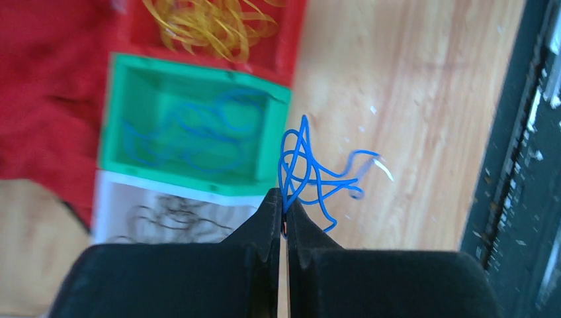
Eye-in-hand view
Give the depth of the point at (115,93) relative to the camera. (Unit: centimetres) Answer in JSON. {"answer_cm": 28.9}
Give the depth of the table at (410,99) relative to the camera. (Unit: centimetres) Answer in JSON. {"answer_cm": 33.7}
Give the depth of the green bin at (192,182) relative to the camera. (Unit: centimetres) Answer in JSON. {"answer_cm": 28.9}
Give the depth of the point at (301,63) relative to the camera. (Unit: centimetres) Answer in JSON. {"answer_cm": 34.6}
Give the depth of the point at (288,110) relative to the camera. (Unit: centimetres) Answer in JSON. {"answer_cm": 32.1}
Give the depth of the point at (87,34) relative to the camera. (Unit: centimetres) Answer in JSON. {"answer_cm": 33.0}
